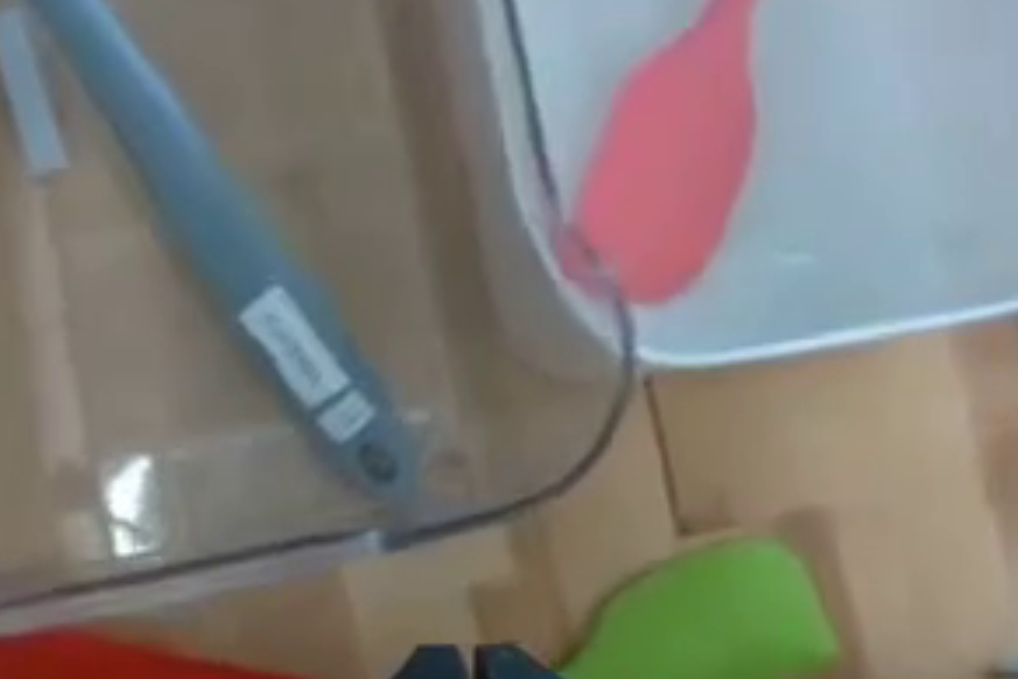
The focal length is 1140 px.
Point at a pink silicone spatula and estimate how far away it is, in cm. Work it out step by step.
Position in the image: (673, 162)
Endpoints: (641, 65), (758, 111)
Apparent size = √((758 − 641)² + (111 − 65)²) = 126 px
True size ≈ 3.3 cm
Distance from the camera = focal length × true size / apparent size = 1140 × 3.3 / 126 = 29.9 cm
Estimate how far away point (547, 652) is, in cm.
29.4
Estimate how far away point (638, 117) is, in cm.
28.7
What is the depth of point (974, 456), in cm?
30.8
